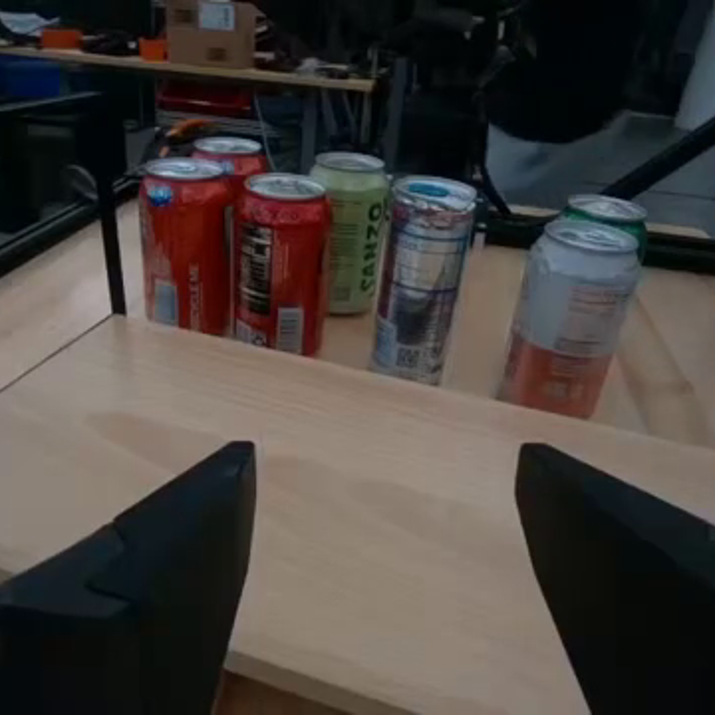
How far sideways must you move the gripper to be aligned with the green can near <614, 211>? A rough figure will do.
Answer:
18 centimetres right to line up with the green can near <614, 211>.
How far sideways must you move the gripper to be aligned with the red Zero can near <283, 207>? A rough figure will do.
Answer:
4 centimetres left to line up with the red Zero can near <283, 207>.
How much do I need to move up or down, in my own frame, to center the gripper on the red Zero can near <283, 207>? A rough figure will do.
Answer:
Just 1 centimetre up.
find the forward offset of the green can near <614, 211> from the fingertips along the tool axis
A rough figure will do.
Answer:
The green can near <614, 211> is 34 centimetres ahead.
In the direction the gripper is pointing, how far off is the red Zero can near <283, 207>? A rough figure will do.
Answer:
32 centimetres along the approach axis.
